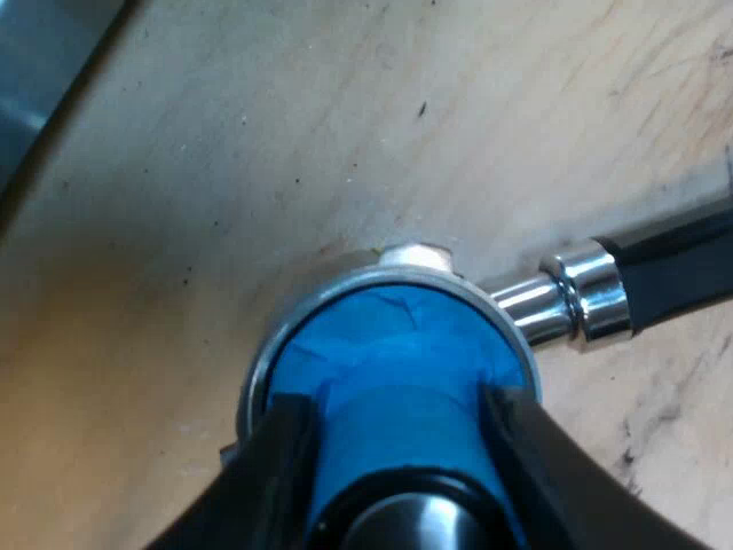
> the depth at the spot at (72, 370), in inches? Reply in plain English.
The spot at (72, 370) sits 6.5 inches from the camera.
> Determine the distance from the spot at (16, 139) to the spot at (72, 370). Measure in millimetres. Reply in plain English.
The Euclidean distance from the spot at (16, 139) to the spot at (72, 370) measures 55 millimetres.
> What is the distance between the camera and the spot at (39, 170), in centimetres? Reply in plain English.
Relative to the camera, the spot at (39, 170) sits at a depth of 16.5 centimetres.
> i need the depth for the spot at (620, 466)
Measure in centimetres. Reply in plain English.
The z-distance from the camera to the spot at (620, 466) is 18.4 centimetres.
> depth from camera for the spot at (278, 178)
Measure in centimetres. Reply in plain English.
From where the picture was taken, the spot at (278, 178) is about 17.2 centimetres away.
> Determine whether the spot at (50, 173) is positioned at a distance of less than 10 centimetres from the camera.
No.
